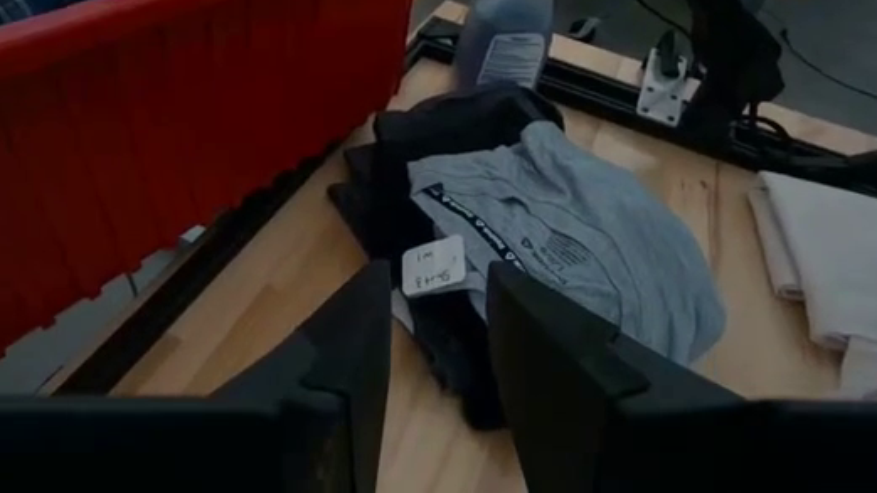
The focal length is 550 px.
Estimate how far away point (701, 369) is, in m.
0.437
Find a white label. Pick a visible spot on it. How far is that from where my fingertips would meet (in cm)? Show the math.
Where the fingertips would meet: pixel (445, 291), depth ≈ 11.0 cm
White label: pixel (433, 263), depth ≈ 37.7 cm
Ahead = object depth − fingertip depth = 37.7 − 11.0 = 26.7 cm
Right of the fingertips ≈ 1.7 cm
Down from the fingertips ≈ 2.8 cm
Total distance = √(ahead² + right² + down²) = √(26.7² + 1.7² + 2.8²) = 26.9 cm
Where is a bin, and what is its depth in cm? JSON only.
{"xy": [63, 133], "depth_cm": 29.2}
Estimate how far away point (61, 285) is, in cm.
35.0
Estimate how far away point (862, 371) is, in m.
0.431
